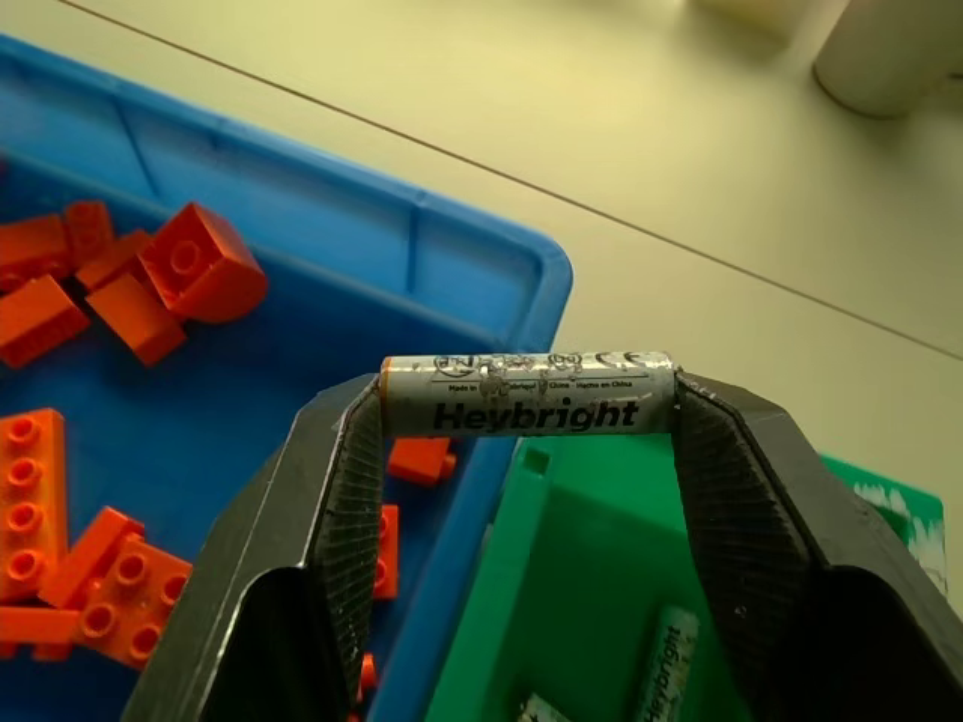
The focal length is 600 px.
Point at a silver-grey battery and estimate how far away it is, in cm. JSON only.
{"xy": [528, 396], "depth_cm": 9.6}
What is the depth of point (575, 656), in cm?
18.0
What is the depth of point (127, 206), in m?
0.231
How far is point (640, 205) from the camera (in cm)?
28.9
